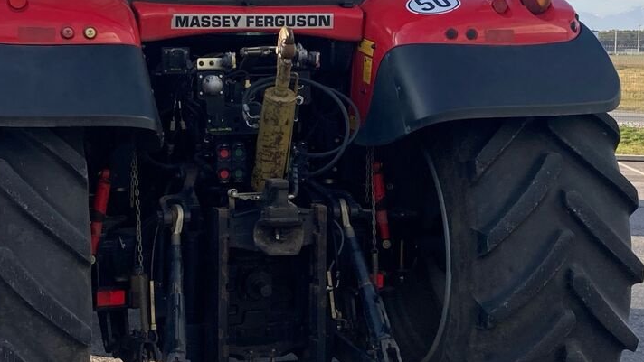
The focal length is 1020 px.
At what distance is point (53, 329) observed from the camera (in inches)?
122

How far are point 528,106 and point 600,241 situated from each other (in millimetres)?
537

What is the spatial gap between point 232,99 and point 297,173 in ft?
1.21

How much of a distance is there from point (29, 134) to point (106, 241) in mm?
707

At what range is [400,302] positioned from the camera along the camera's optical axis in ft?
14.0

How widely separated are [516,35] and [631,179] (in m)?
11.0

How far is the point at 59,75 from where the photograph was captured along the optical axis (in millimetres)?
3169

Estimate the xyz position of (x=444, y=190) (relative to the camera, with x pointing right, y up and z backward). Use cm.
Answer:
(44, -3, -369)

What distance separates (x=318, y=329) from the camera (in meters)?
3.69

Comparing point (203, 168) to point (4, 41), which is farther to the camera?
point (203, 168)

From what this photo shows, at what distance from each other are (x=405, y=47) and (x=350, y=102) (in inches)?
13.5

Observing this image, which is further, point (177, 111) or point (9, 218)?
point (177, 111)

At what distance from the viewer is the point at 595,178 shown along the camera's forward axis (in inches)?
146

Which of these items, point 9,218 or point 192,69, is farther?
point 192,69

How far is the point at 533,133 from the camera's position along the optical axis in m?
3.67

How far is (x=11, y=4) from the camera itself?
3.28 m

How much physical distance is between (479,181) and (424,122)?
301 mm

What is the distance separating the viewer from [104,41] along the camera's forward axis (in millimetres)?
3315

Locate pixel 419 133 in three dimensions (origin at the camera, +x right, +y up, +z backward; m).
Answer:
(0.37, 0.18, -3.88)

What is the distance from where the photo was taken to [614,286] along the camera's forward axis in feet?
12.1

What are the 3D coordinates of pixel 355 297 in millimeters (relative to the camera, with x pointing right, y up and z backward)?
(123, -440, -3923)
